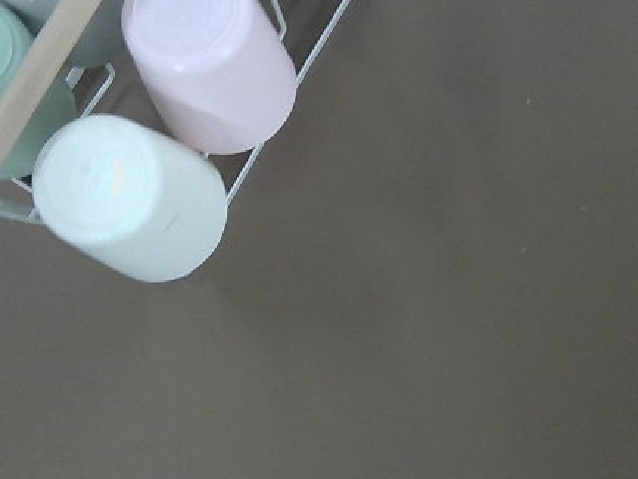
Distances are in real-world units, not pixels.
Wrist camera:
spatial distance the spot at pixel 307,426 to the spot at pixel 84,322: 15.8 cm.
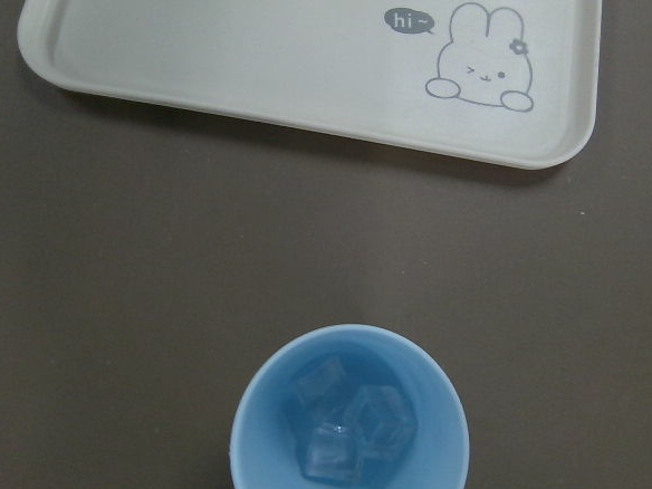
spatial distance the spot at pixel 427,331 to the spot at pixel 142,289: 14.2 cm.
